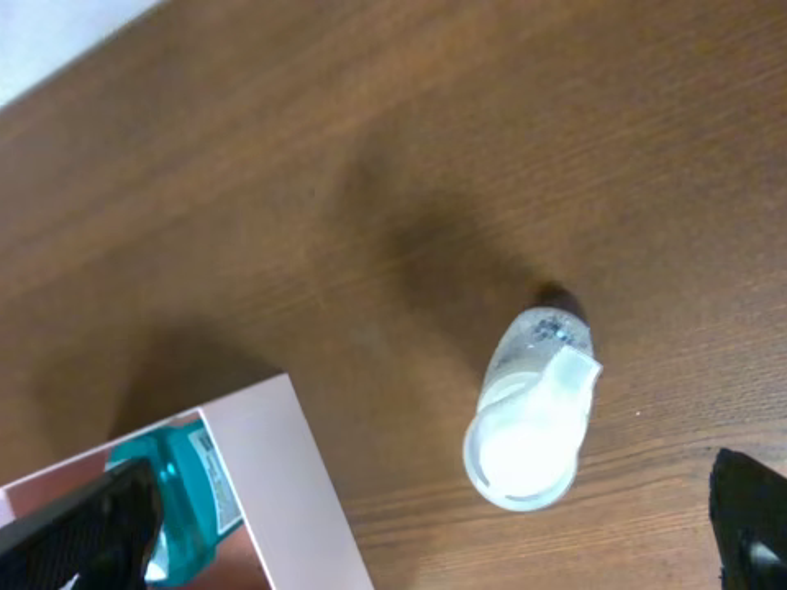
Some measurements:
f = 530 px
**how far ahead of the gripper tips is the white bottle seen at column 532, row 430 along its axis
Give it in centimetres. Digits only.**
6.1

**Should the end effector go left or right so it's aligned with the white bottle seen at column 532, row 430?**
right

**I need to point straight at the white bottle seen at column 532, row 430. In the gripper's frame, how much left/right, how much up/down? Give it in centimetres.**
right 3.6; down 3.6

